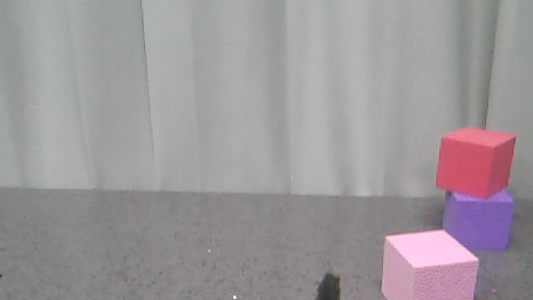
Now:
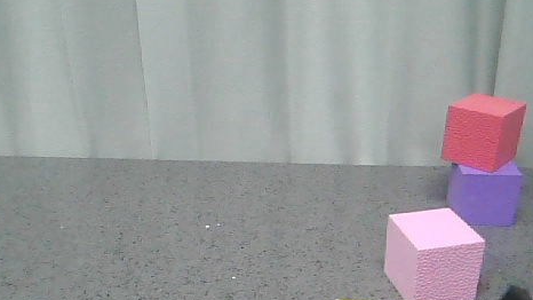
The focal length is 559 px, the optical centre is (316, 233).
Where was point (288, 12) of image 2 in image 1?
[289, 50]
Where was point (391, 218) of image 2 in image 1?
[388, 239]
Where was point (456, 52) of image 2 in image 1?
[449, 88]
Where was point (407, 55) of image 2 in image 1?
[402, 91]
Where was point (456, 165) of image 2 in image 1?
[451, 193]
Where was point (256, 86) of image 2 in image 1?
[258, 120]
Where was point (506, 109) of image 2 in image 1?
[496, 140]
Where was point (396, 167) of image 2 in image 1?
[393, 198]
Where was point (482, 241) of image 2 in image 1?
[475, 259]
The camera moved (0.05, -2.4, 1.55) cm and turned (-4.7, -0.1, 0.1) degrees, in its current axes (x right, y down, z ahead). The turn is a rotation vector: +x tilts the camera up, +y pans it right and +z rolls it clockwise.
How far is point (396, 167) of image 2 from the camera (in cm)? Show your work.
Same point in image 1: (393, 198)
Lens distortion: small
Corrected for the turn = (393, 198) rotated by (4.7, 0.1, -0.1) degrees = (395, 151)
Disparity in y = 151 − 167 = -16 px
Pixels from centre = 151 − 233 = -82 px
Depth = (focal length × move down − pixels from centre × move ahead) / disparity = (559 × (-2.4) − (-82) × 1.55) / (-16) = (-1341.6 − (-127.1)) / (-16) = -1214.5 / (-16) = 75.9 cm
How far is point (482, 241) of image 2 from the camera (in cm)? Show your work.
Same point in image 1: (475, 259)
Lens distortion: small
Corrected for the turn = (475, 259) rotated by (4.7, 0.1, -0.1) degrees = (476, 213)
Disparity in y = 213 − 241 = -28 px
Pixels from centre = 213 − 233 = -20 px
Depth = (focal length × move down − pixels from centre × move ahead) / disparity = (559 × (-2.4) − (-20) × 1.55) / (-28) = (-1341.6 − (-31)) / (-28) = -1310.6 / (-28) = 46.8 cm
